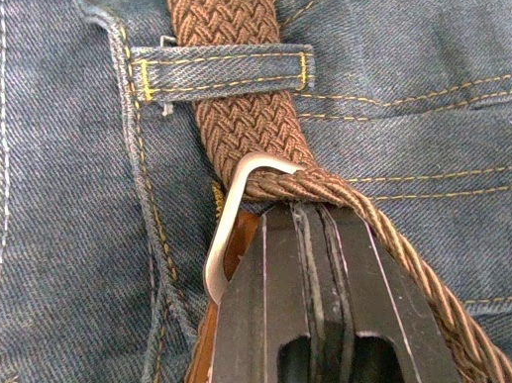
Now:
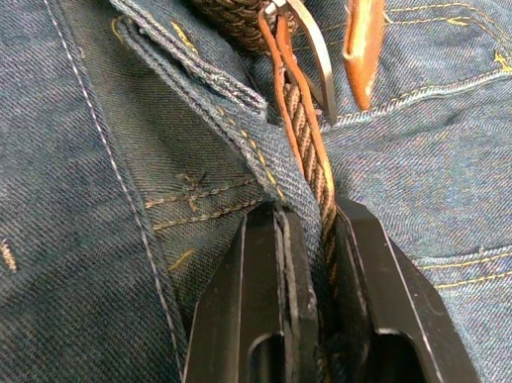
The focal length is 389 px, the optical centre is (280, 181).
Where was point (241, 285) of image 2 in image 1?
on the gripper
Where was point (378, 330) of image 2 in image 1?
on the gripper
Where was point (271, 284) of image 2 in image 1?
on the gripper
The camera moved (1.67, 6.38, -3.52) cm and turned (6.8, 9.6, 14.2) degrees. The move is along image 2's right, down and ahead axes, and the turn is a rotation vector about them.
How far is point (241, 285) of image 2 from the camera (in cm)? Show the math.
Match in image 1: it moves with the camera, so can't triangulate
Estimated depth ~ 6.5 cm
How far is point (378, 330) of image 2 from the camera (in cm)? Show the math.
Match in image 1: it moves with the camera, so can't triangulate
Estimated depth ~ 5.9 cm
